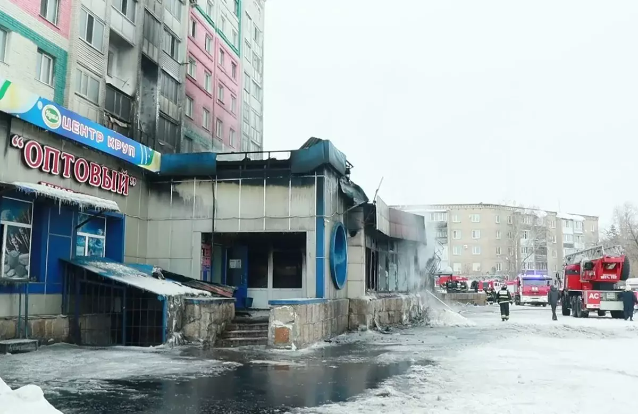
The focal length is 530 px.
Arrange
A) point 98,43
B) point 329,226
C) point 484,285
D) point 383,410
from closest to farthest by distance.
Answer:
point 383,410
point 329,226
point 98,43
point 484,285

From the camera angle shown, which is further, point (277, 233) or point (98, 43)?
point (98, 43)

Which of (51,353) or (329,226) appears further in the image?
(329,226)

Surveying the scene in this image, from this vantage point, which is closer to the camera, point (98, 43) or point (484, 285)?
point (98, 43)

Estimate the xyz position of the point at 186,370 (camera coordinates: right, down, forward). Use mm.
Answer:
(-2534, 3141, 10250)

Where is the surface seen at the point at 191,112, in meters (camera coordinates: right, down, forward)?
(-7.71, -5.73, 32.38)

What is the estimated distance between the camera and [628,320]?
88.9 feet

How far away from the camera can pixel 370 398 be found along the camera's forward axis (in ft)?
26.1

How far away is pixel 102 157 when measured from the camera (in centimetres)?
1584

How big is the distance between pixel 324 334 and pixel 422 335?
431 centimetres

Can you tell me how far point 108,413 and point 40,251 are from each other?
316 inches

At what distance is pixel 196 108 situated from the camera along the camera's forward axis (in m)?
33.1

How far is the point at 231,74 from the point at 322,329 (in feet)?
91.2

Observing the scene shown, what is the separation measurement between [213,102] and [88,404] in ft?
99.2

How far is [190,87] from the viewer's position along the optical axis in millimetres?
32125

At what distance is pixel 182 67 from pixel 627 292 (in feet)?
88.8

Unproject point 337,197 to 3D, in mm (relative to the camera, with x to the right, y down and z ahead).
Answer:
(642, -317, 18719)

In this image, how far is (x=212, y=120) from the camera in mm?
35531

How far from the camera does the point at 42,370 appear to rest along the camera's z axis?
32.1 feet

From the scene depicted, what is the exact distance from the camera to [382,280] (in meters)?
25.3

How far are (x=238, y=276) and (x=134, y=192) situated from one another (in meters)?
4.90

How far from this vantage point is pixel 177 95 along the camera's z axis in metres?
30.3

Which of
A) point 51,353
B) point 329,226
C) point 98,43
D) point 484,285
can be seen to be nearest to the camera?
point 51,353
